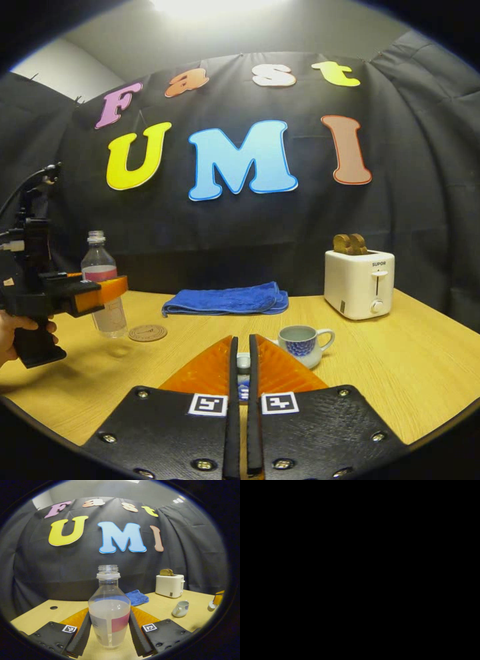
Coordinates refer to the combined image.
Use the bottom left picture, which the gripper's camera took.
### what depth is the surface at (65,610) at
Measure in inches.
13.1 in

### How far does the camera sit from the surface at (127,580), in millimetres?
577 mm

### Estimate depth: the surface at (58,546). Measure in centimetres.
43.4 cm

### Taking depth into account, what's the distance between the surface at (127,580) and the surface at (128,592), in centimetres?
10.5 cm

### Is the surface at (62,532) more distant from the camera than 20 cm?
yep

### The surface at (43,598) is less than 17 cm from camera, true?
nope

